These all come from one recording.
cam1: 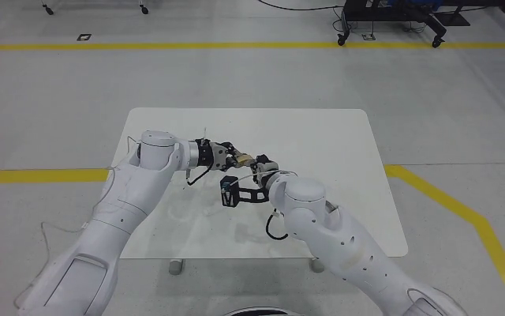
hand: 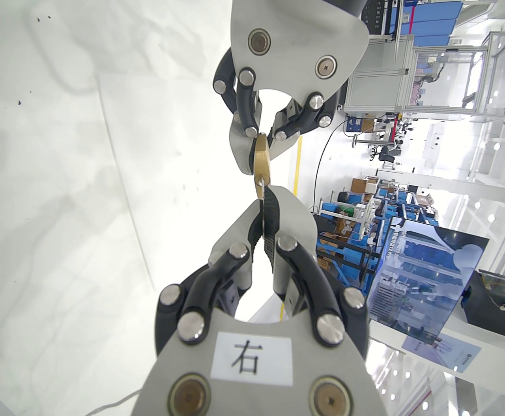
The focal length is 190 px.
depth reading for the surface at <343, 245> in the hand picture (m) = 2.4
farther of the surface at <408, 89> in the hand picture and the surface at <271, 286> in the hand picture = surface at <408, 89> in the hand picture
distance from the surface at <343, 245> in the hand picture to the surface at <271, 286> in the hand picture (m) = 2.1
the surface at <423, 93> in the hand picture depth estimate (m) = 2.3
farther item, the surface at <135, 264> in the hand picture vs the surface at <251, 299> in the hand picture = surface at <251, 299> in the hand picture
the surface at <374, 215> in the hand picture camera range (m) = 3.0
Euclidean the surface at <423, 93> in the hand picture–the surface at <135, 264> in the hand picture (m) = 3.4
